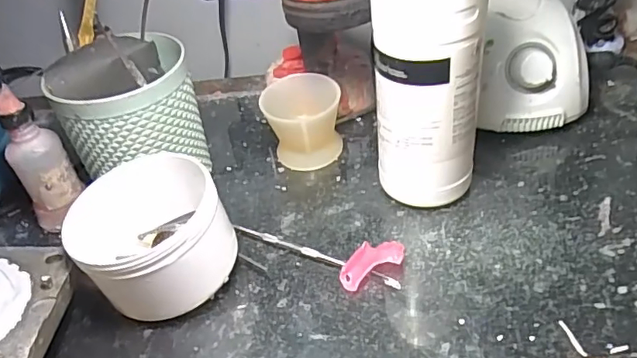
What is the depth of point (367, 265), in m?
0.35
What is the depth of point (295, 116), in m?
0.42
